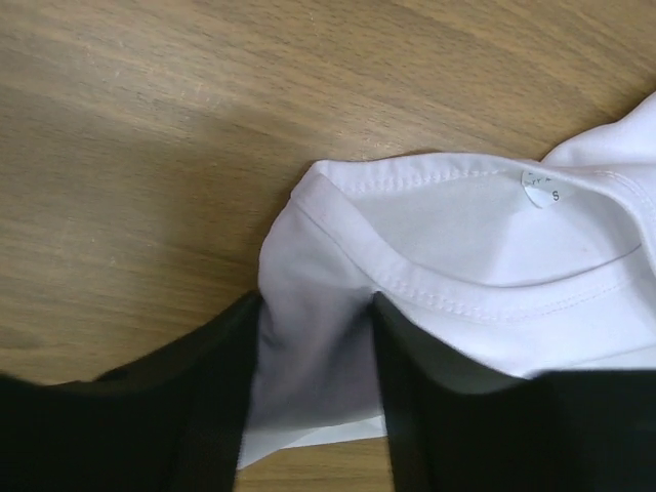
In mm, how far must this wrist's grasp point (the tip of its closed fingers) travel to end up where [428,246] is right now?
51

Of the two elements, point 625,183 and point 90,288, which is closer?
point 90,288

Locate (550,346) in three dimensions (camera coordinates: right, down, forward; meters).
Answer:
(0.099, 0.043, 0.179)

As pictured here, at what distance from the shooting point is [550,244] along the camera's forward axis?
17.1 cm

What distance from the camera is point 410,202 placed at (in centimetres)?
15.4

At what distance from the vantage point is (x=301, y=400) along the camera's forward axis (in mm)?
141

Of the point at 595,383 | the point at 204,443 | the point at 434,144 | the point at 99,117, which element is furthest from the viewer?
the point at 434,144

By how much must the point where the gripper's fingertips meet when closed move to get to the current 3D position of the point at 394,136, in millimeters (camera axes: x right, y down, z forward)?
(30, -61, 1)

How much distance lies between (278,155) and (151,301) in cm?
6.9

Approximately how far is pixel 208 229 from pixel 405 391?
91 millimetres

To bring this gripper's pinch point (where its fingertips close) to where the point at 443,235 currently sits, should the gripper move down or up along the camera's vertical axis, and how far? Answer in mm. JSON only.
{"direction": "up", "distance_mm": 25}

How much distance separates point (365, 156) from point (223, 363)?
0.294ft

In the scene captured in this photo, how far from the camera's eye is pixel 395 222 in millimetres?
154

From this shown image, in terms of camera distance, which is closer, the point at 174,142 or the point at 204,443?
the point at 204,443

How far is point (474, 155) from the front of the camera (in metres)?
0.156

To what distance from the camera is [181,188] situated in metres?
0.136

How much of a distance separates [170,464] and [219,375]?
0.028 m

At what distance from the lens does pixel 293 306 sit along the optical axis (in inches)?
5.52

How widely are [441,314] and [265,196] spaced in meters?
0.083

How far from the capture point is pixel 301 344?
0.141 metres

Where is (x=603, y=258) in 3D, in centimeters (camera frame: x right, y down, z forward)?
(12.1, 0.4, 17.7)

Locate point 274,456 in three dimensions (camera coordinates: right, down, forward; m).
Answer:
(-0.024, 0.089, 0.173)

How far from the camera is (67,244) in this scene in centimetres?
13.1

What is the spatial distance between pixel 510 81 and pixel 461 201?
2.00 inches

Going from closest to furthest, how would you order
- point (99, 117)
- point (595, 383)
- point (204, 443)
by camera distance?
1. point (595, 383)
2. point (204, 443)
3. point (99, 117)

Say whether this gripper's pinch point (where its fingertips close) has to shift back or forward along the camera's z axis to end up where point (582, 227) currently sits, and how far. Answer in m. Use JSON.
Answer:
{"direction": "forward", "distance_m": 0.021}
